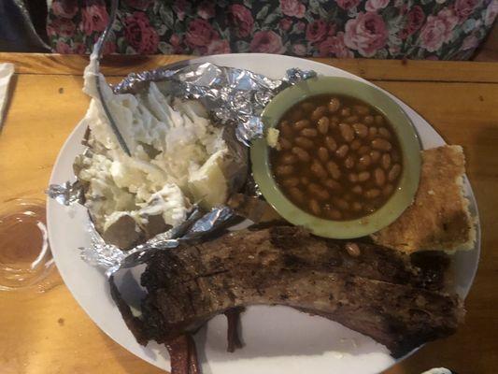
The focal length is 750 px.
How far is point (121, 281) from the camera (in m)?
0.511
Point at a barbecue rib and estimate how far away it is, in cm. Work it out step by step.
Position in the image: (296, 285)
Edge pixels: (111, 285), (459, 299)
Apparent span = sqrt((459 - 111)^2 + (299 - 285)^2) = 348 px
True span ≈ 22.4 cm
Distance from the camera = focal length * true span / apparent span = 750 * 22.4 / 348 = 48.3 cm
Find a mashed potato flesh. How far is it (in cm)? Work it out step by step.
Position in the image: (153, 160)
Edge pixels: (82, 121), (226, 186)
Apparent span = sqrt((226 - 82)^2 + (186 - 121)^2) = 158 px
True span ≈ 10.5 cm
Distance from the camera = focal length * true span / apparent span = 750 * 10.5 / 158 = 49.8 cm
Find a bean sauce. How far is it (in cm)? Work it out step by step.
Position in the image: (336, 157)
Edge pixels: (277, 126), (395, 189)
Apparent span = sqrt((395 - 277)^2 + (189 - 126)^2) = 134 px
True span ≈ 9.0 cm
Distance from the camera = focal length * true span / apparent span = 750 * 9.0 / 134 = 50.4 cm
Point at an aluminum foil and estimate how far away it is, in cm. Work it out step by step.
Position in the image: (228, 110)
Edge pixels: (106, 273), (250, 71)
Apparent span = sqrt((250 - 106)^2 + (273 - 71)^2) = 248 px
True span ≈ 17.1 cm
Distance from the camera = focal length * true span / apparent span = 750 * 17.1 / 248 = 51.7 cm
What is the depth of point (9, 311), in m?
0.513
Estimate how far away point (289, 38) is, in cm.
62.1
